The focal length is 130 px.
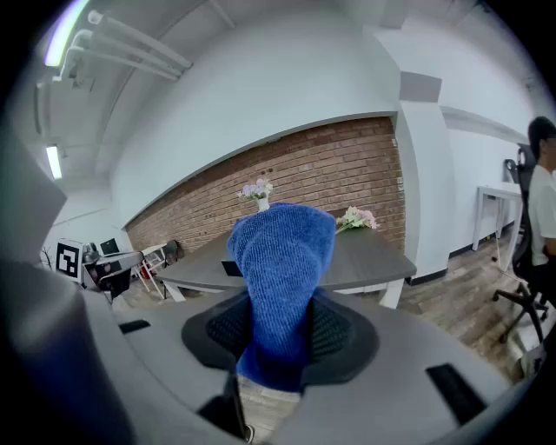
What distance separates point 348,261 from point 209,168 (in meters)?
1.40

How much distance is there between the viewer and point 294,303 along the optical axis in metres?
0.08

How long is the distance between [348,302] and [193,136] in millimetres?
1547

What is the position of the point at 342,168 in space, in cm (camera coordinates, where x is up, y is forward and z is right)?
(42.7, 90.3, 46.3)

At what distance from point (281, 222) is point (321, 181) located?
98.5 cm

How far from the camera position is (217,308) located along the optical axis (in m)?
0.06

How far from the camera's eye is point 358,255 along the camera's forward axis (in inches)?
15.09

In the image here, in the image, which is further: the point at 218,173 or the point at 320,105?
the point at 218,173

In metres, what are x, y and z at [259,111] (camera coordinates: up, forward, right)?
(0.844, 0.797, -0.169)

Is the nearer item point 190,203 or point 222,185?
point 222,185

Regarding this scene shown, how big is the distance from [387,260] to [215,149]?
1.32 meters

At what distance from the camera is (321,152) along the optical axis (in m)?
0.91

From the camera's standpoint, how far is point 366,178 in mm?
878

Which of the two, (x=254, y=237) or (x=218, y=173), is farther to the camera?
(x=218, y=173)

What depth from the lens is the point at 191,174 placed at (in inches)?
43.85

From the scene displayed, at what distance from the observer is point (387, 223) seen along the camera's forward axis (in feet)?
3.02

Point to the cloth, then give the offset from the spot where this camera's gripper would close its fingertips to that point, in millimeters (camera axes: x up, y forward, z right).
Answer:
(282,269), offset (22, -21, 8)

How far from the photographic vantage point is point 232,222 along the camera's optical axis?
4.190 feet
